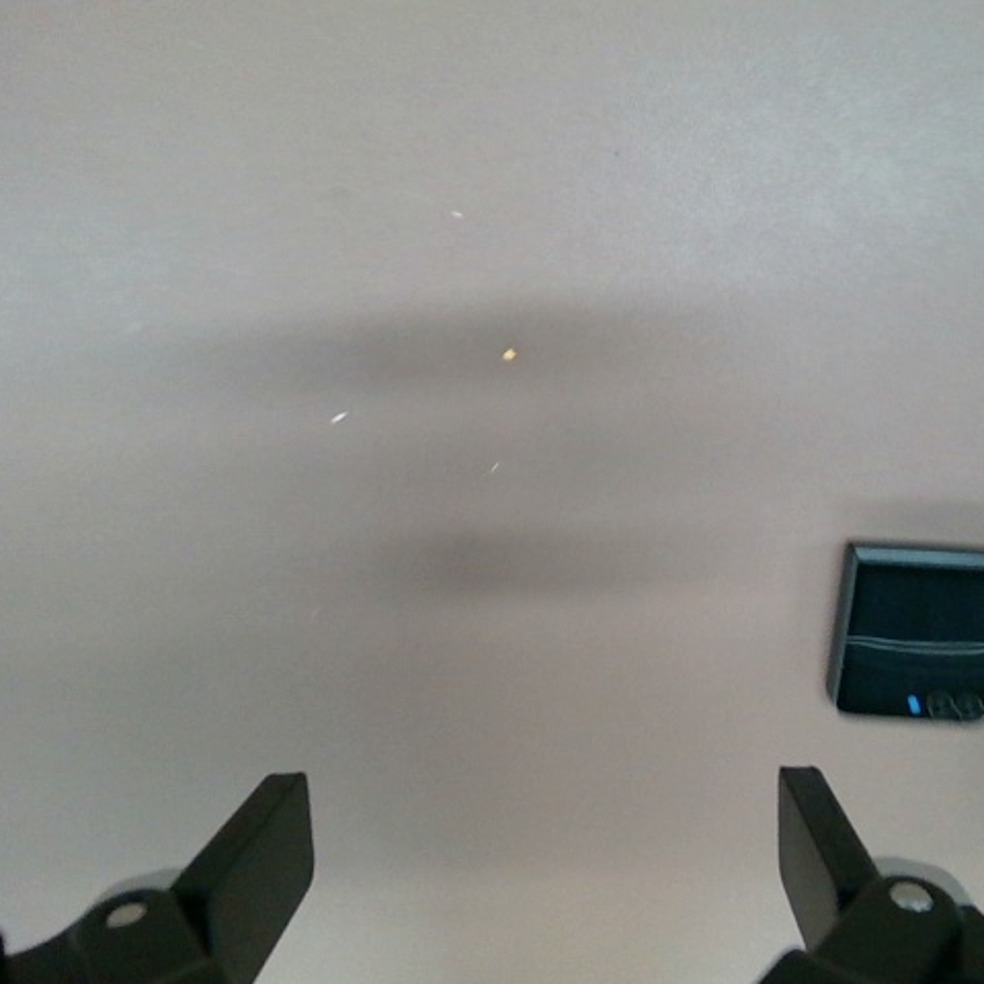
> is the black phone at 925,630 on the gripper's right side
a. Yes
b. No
a
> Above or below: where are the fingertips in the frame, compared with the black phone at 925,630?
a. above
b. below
b
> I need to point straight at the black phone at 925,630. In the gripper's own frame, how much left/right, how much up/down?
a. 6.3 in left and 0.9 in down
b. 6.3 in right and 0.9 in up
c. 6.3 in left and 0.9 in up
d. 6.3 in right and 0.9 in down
d
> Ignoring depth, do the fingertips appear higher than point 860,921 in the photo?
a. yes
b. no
a
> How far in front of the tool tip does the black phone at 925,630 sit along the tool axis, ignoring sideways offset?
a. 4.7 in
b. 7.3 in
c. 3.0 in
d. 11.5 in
b
